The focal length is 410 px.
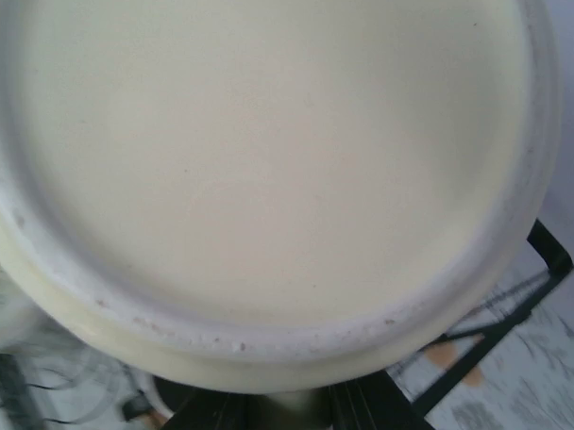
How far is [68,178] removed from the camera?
0.203 ft

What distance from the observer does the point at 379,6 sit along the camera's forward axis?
3.00 inches

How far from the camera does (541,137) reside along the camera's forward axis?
0.073 m

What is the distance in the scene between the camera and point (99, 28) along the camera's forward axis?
68 millimetres

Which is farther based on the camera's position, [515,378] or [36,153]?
[515,378]

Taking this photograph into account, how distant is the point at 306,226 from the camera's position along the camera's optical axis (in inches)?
2.69

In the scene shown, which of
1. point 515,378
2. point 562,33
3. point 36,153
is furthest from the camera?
point 515,378

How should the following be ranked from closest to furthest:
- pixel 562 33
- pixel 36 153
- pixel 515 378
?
pixel 36 153 → pixel 562 33 → pixel 515 378

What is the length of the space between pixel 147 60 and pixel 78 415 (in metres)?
0.420

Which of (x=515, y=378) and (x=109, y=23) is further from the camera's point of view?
(x=515, y=378)

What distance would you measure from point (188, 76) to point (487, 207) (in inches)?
2.24

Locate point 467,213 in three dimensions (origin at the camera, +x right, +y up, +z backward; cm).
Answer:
(3.2, 0.0, -7.1)

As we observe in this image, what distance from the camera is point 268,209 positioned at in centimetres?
6.8

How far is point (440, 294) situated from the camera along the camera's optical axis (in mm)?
66

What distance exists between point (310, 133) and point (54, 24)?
1.79 inches

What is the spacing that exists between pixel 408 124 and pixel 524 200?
25 millimetres

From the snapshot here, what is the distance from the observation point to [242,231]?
0.066 metres

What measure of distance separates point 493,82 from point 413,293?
4.3 cm

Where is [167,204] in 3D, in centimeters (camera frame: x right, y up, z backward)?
(-1.9, 0.2, -6.5)

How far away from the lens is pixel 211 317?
6.1 centimetres

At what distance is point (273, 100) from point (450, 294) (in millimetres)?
45

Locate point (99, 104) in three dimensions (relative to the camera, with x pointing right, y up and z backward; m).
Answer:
(-0.030, 0.018, -0.066)

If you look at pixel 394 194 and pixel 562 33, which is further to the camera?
pixel 562 33
